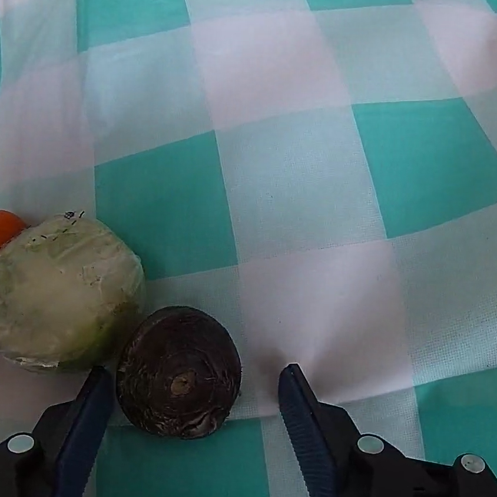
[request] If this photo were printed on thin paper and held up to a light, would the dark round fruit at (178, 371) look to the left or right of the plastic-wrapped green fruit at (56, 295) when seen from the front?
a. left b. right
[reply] b
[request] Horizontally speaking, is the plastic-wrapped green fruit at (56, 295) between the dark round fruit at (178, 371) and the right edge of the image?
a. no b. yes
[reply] a
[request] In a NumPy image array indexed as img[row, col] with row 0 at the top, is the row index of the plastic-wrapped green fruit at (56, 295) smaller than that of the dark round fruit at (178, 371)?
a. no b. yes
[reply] b
